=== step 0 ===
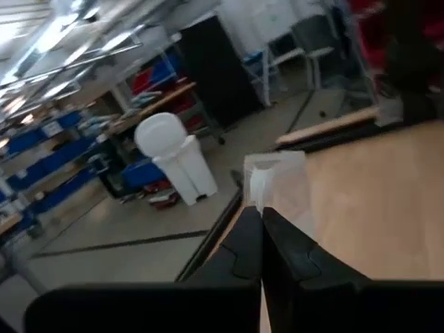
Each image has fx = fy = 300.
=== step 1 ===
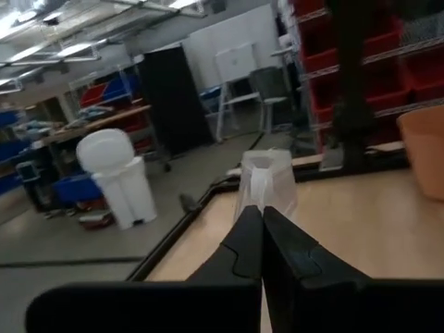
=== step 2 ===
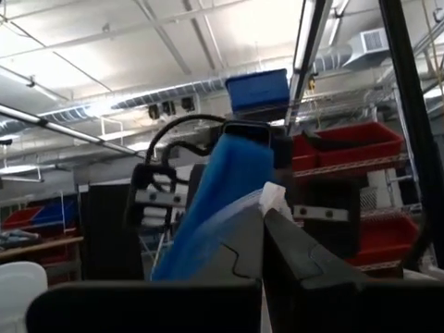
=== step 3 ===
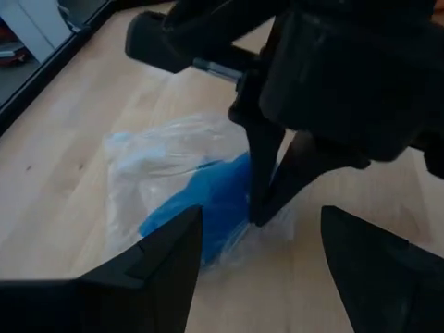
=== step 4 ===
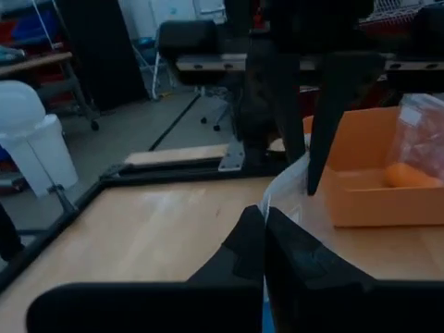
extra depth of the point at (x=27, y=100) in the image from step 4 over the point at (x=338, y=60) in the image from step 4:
199 cm
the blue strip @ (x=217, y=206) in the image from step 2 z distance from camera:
14 cm
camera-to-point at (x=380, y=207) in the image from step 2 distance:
203 cm
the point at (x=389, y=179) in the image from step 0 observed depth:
47 cm
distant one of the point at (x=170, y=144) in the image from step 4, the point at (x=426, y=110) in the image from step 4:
the point at (x=170, y=144) in the image from step 4
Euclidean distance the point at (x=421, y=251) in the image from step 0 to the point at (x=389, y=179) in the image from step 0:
17 cm
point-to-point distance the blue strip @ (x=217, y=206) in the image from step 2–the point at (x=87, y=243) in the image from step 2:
437 cm
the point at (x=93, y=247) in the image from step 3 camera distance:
25 cm
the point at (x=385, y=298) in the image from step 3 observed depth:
7 cm
